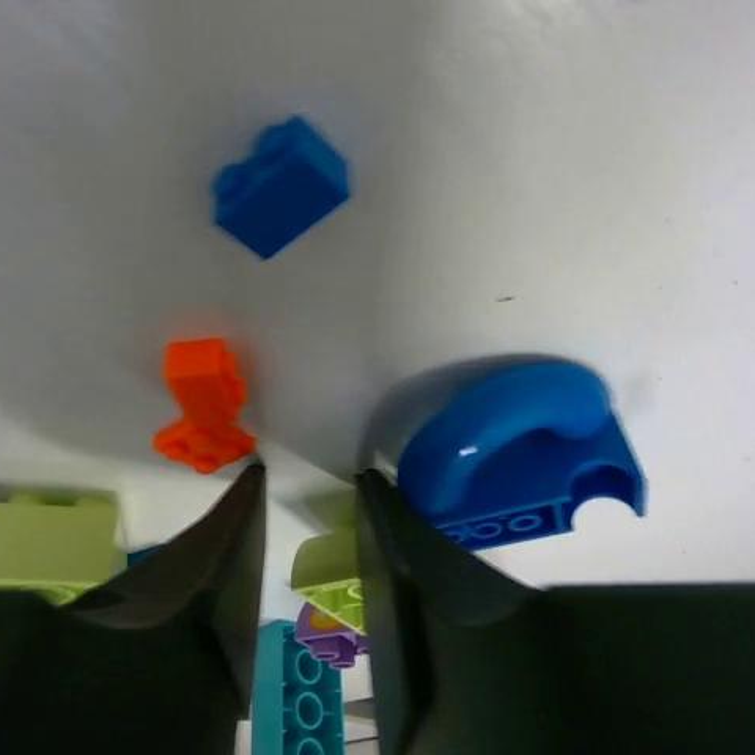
In pixel coordinates with the origin at the top-left and y increasing downward, which has the smaller y value: the tiny blue lego at pixel 290,184 or the larger lime green block at pixel 46,543?
=> the tiny blue lego
If the camera fired its flash, would the tiny blue lego at pixel 290,184 catch less of that light than the larger lime green block at pixel 46,543?
=> no
Camera's-eye view: which sideways move, left or right, would risk hitting the larger lime green block at pixel 46,543?
=> left
Hauling the tiny blue lego at pixel 290,184 over to the larger lime green block at pixel 46,543, which side of the tiny blue lego at pixel 290,184 is the trailing side, left or right?
=> right
